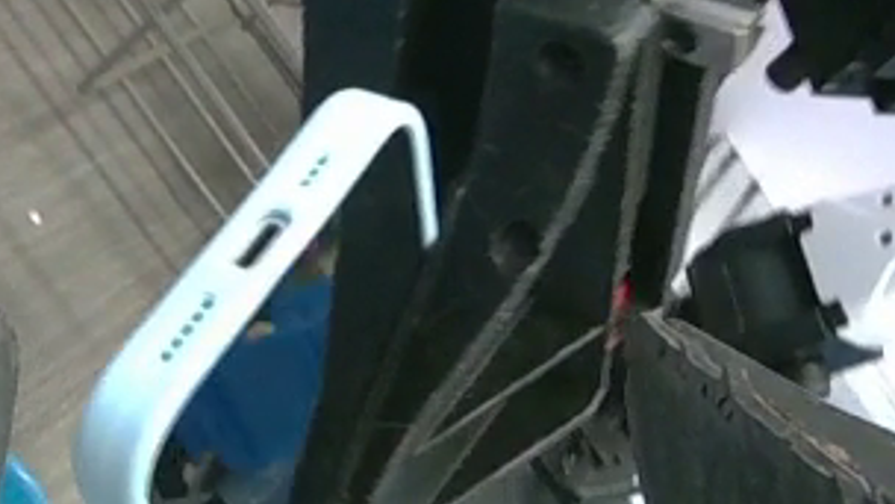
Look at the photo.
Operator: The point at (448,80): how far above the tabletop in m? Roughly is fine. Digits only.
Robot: 0.25
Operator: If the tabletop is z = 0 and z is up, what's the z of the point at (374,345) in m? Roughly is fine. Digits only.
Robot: 0.23
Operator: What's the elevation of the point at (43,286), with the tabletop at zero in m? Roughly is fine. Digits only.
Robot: 0.00
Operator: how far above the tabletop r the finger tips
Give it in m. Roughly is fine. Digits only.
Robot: 0.26
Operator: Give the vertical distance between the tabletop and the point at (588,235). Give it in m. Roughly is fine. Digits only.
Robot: 0.26
